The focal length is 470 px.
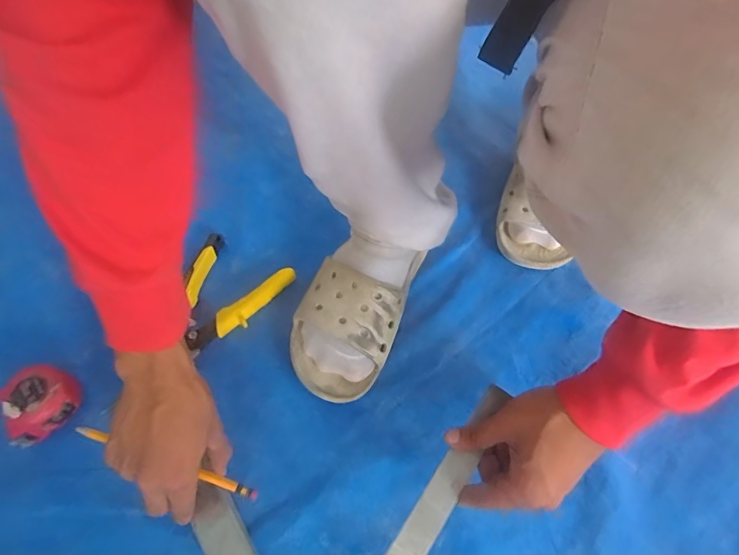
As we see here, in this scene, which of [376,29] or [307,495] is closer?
[376,29]

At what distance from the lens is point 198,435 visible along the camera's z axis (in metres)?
0.376

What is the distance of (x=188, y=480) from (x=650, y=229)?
14.15 inches

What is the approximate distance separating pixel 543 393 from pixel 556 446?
40 millimetres

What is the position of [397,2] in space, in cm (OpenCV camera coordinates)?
(1.2, -12.0, 20.6)

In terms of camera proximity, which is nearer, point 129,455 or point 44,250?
point 129,455

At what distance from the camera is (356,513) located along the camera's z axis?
419 millimetres

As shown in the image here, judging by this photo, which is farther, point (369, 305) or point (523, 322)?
point (523, 322)

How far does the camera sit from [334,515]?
42.0cm

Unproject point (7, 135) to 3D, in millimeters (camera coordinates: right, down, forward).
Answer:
(-571, -222, 734)

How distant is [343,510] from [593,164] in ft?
1.217

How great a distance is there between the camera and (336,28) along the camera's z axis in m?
0.201

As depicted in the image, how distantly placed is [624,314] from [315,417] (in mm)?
296

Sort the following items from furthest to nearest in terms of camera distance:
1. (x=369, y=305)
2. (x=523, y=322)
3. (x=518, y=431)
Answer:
(x=523, y=322) → (x=369, y=305) → (x=518, y=431)

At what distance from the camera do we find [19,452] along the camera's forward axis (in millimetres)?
456

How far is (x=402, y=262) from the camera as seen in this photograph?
1.627 ft

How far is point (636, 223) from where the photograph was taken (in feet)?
0.534

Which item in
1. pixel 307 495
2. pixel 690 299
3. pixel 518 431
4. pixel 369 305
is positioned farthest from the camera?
pixel 369 305

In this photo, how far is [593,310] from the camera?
53.0 cm

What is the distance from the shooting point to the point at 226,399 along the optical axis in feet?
1.553

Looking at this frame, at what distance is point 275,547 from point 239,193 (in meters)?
0.417

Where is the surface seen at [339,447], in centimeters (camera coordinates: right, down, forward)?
(-3.0, 16.6, 45.1)

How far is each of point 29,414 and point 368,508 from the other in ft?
1.092
